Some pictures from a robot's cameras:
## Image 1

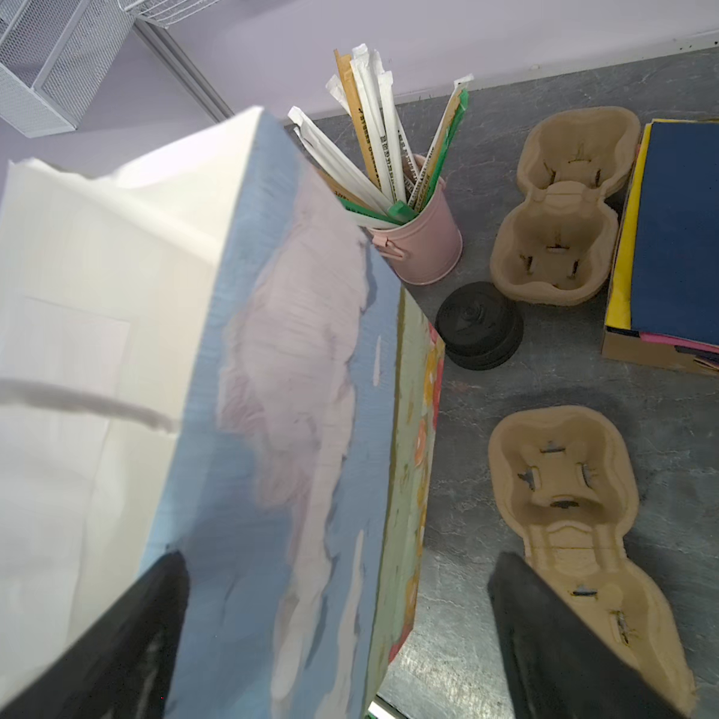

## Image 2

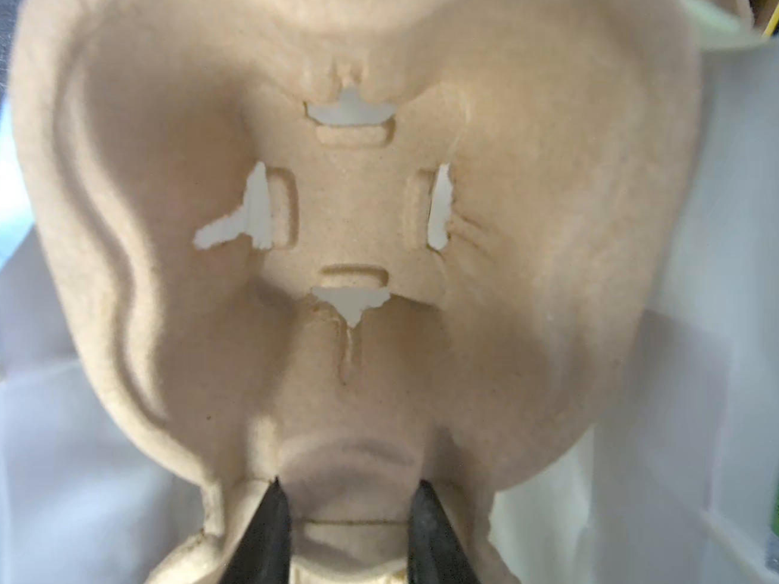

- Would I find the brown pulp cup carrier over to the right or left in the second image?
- right
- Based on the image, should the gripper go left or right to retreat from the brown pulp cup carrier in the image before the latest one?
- left
